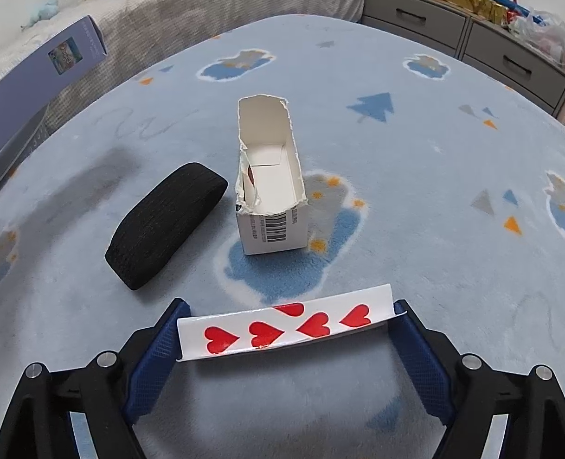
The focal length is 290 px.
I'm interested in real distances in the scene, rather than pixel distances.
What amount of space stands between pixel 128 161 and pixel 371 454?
218mm

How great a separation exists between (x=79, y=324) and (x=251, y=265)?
9.6 centimetres

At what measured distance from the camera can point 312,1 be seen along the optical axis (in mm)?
707

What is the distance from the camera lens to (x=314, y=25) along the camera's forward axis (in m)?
0.338

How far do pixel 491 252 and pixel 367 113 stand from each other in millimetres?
137

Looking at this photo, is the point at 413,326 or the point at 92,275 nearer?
the point at 413,326

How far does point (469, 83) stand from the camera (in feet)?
0.854

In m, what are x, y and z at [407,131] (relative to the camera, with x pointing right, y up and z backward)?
(0.094, 0.074, -0.192)

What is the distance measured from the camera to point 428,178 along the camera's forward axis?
0.540ft

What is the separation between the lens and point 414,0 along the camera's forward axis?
0.753 metres

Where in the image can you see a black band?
(164, 225)

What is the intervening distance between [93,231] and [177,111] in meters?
0.117

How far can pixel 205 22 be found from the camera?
52.1 centimetres

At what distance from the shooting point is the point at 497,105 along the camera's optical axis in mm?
236

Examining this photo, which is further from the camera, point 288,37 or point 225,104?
point 288,37

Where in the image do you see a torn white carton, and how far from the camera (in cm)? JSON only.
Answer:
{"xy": [271, 181], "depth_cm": 11.6}

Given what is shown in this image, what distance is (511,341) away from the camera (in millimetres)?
105

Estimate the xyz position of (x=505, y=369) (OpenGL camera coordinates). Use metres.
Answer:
(0.111, -0.071, -0.097)
